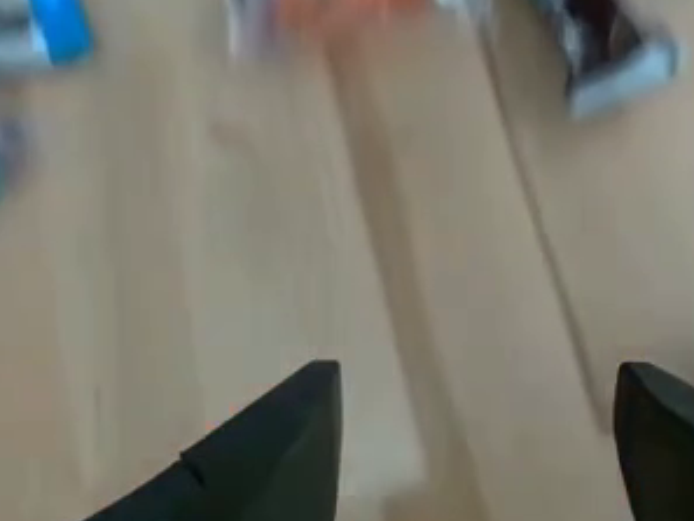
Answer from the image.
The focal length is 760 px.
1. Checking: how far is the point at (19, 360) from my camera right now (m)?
It's roughly 0.212 metres from the lens.
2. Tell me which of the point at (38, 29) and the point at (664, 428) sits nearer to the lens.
The point at (664, 428) is nearer the lens.
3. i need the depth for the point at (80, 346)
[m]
Its depth is about 0.210 metres.
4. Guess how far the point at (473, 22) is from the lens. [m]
The depth is 0.218 metres.
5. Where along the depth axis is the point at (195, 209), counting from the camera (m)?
The camera is 0.216 metres from the point at (195, 209).
